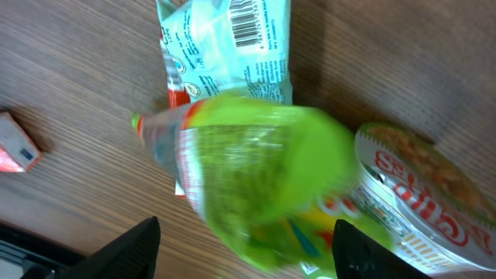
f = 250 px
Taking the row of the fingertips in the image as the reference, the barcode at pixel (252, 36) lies above it.
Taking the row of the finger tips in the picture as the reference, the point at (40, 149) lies above it.
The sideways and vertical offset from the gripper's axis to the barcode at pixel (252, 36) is 0 cm right and 7 cm up.
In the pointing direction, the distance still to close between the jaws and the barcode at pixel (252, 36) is 6 cm.
